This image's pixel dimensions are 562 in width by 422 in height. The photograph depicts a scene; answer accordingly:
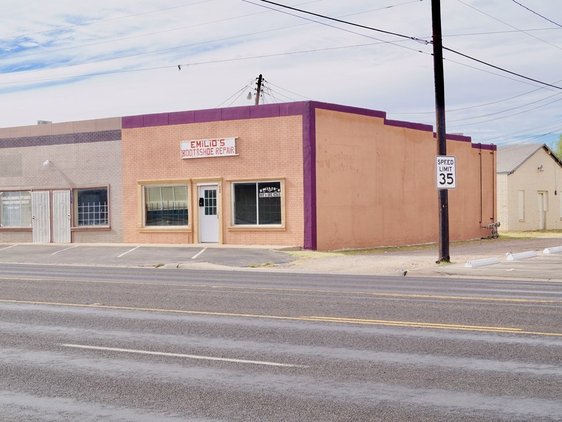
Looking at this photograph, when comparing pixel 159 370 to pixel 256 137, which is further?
pixel 256 137

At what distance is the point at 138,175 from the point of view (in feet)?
93.1

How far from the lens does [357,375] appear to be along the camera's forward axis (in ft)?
22.1

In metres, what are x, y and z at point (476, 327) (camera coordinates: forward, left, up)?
(9.31, -2.73, -1.63)

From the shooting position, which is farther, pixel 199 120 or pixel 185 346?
pixel 199 120

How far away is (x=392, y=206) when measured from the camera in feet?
95.8

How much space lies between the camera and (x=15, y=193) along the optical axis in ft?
102

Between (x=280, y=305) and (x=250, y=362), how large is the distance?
4443mm

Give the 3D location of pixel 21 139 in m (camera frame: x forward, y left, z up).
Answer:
(30.84, 12.15, 3.34)

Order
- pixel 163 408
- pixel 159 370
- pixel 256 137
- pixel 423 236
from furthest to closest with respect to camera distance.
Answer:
pixel 423 236 > pixel 256 137 > pixel 159 370 > pixel 163 408

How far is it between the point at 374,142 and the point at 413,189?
144 inches

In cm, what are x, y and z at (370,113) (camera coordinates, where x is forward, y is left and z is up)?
(2790, -377, 409)

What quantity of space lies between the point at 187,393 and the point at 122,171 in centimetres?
2356

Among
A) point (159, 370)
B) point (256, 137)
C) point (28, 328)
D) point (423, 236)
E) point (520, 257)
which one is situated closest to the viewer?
point (159, 370)

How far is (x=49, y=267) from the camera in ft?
73.4

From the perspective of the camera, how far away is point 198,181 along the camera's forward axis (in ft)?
89.0

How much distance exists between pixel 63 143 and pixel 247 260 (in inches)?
477

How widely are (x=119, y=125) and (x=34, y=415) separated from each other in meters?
24.3

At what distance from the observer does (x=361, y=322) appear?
9.86 metres

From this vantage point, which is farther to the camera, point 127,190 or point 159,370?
point 127,190

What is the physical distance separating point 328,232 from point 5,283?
521 inches

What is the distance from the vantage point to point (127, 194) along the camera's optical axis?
28.6 metres

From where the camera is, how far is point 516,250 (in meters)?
25.9
